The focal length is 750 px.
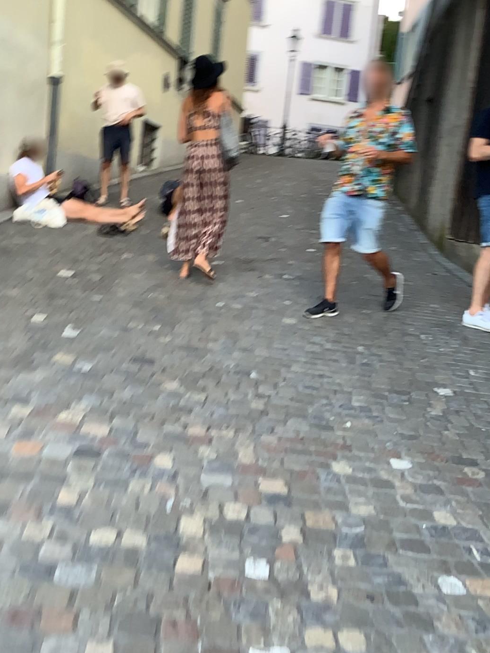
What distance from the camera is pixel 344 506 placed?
2.75 m

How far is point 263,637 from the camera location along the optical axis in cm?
202

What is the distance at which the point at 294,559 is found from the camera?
2378 mm

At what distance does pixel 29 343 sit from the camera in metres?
3.97

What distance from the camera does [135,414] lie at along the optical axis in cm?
331

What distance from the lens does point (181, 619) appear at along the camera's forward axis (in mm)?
2044

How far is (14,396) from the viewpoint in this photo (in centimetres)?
334

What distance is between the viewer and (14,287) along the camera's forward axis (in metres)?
4.75

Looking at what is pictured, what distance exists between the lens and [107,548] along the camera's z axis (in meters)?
2.31

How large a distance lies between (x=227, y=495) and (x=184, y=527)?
27 cm

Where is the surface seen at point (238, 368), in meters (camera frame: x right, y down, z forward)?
(-0.04, 0.23, 4.08)

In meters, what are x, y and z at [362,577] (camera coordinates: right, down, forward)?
(0.35, 0.76, 2.34)

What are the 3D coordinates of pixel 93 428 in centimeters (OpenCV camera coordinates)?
(-62, 42, 310)
